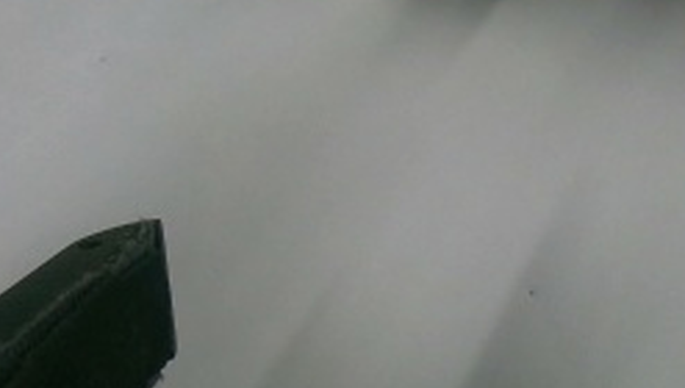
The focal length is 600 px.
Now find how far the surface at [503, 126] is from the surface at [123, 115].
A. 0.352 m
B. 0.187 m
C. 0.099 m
C
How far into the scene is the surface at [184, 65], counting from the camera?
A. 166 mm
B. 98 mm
A
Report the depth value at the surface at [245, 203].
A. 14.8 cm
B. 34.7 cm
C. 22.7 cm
A
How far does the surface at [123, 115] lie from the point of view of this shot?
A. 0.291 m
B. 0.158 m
B
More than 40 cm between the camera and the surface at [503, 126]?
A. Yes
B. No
B
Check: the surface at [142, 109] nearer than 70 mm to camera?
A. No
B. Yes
A
